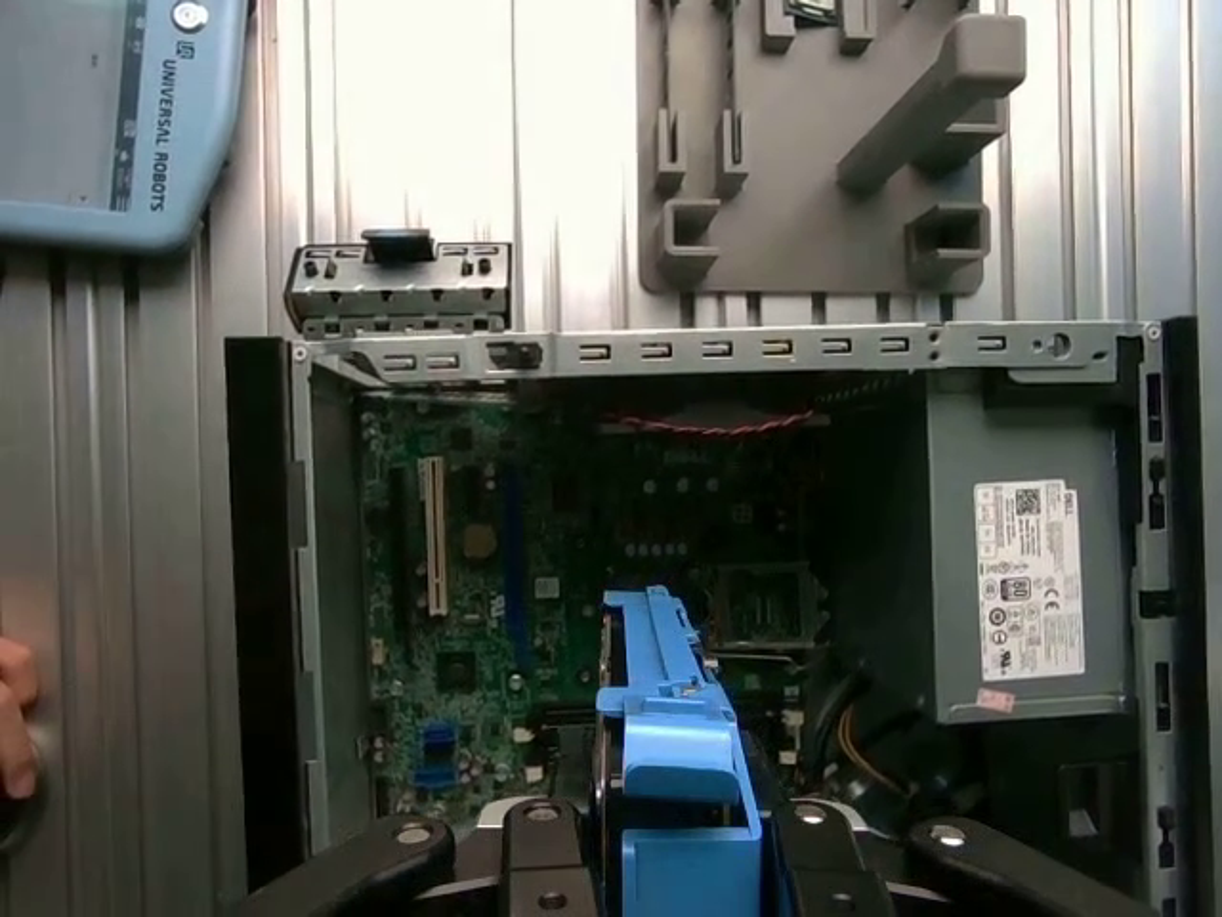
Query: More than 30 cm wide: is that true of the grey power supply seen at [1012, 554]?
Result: No
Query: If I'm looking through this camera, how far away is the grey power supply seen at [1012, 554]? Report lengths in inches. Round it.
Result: I'd say 12 in.
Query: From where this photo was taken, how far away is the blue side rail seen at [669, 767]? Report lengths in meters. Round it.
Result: About 0.11 m from the camera.
